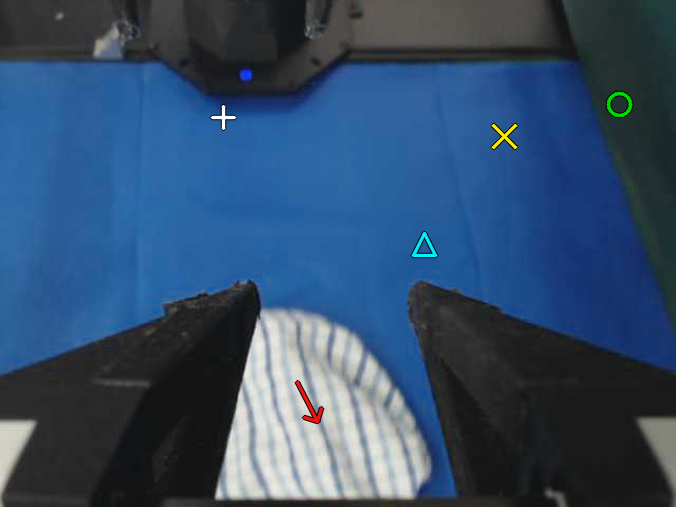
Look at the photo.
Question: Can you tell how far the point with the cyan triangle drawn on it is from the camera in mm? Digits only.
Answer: 532

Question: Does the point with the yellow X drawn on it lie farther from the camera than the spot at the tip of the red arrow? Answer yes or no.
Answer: yes

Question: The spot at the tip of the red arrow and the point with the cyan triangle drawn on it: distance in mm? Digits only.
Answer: 167

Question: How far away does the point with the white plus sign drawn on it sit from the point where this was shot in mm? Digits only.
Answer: 572

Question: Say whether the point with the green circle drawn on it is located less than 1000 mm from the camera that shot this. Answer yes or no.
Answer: yes

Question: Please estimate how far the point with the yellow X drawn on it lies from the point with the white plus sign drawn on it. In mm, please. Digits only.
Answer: 244

